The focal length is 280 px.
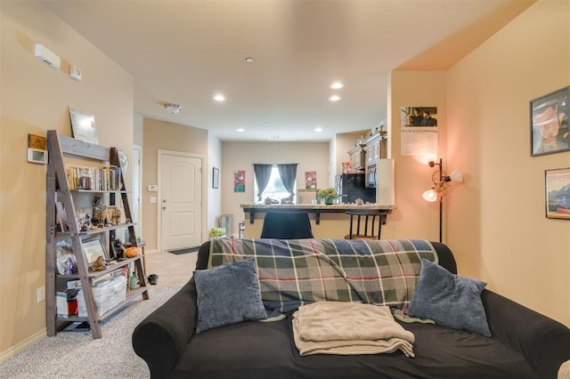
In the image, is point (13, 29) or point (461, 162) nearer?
point (13, 29)

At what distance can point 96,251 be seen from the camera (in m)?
2.59

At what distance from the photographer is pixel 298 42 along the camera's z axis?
268cm

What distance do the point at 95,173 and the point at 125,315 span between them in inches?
55.0

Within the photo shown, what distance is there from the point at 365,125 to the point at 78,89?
4949mm

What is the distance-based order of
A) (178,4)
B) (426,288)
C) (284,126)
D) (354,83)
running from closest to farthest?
(426,288) < (178,4) < (354,83) < (284,126)

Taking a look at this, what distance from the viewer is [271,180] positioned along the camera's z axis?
760 centimetres

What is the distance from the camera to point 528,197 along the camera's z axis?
88.0 inches

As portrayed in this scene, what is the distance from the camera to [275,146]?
7.55 metres

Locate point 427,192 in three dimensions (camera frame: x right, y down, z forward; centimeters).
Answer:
(159, 3, 308)

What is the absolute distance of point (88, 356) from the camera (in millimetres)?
1986

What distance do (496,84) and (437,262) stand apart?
6.04 ft

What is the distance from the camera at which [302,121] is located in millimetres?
5520

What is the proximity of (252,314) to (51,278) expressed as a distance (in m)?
1.80

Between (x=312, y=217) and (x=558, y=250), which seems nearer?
(x=558, y=250)

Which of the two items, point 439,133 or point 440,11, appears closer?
point 440,11

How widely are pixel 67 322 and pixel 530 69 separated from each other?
4460mm

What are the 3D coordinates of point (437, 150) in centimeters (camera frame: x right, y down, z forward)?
(185, -47, 334)

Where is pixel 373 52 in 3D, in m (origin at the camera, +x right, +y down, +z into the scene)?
(0.93, -1.44, 2.88)

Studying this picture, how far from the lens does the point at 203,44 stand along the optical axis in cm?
272

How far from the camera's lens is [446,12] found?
89.2 inches

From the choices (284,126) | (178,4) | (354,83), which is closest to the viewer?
(178,4)

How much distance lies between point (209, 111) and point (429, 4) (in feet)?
12.0
